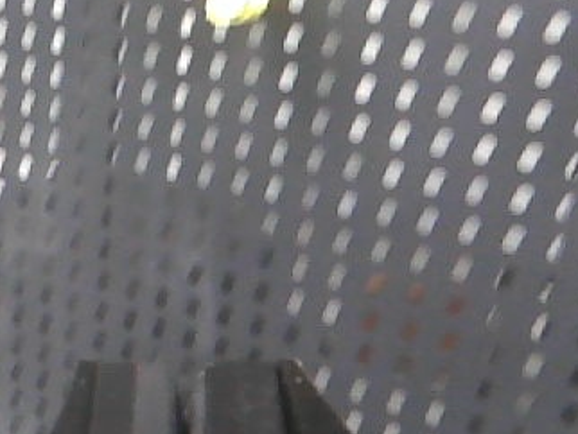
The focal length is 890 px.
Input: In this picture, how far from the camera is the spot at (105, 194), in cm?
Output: 39.9
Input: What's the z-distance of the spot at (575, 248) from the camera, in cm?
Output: 33.7
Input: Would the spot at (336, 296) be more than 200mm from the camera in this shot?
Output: yes
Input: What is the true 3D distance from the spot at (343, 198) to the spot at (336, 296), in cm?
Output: 4.2
